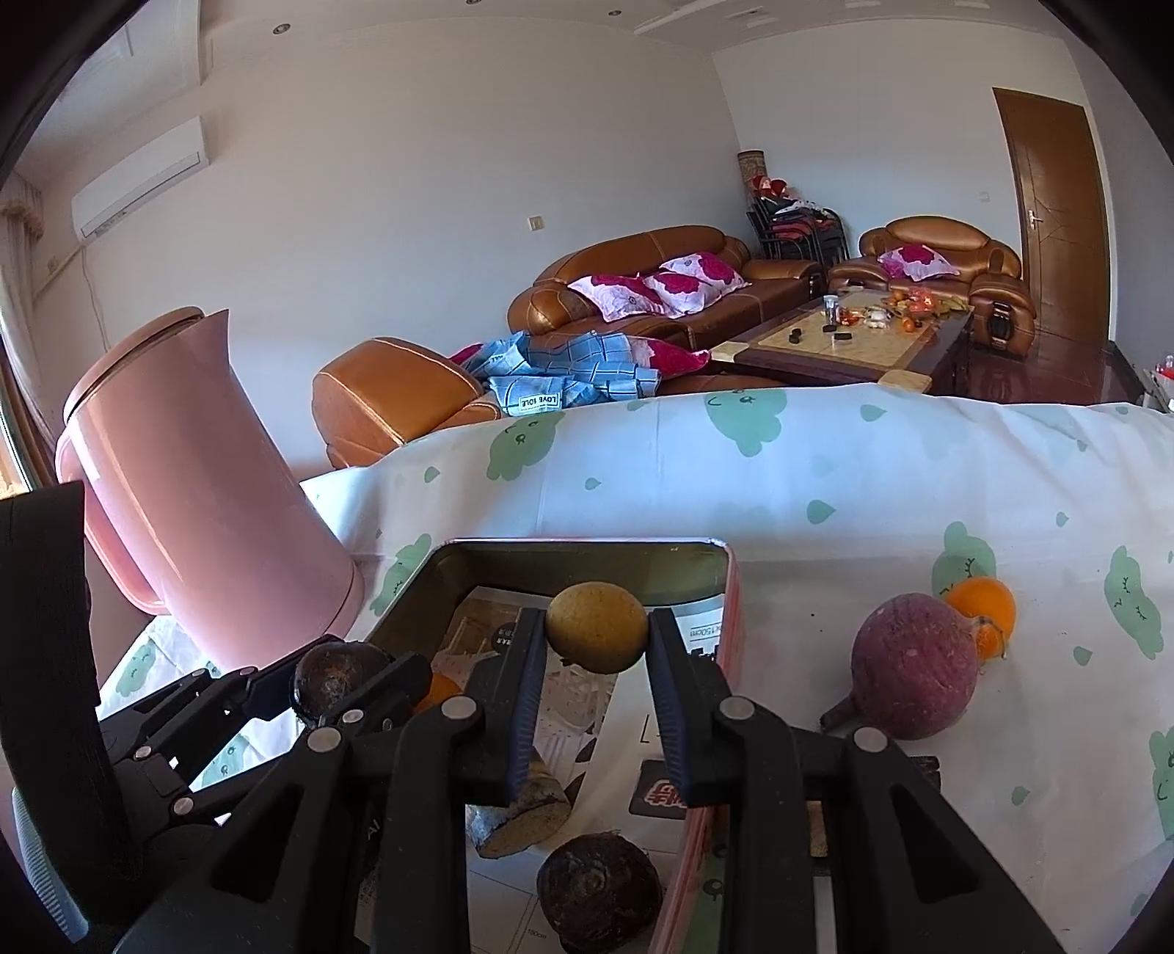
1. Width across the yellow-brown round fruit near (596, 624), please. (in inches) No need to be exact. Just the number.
1
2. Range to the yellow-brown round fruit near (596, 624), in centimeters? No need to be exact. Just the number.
11
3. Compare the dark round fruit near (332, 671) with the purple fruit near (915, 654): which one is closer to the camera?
purple fruit
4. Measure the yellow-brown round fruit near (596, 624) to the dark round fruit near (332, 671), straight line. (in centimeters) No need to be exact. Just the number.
11
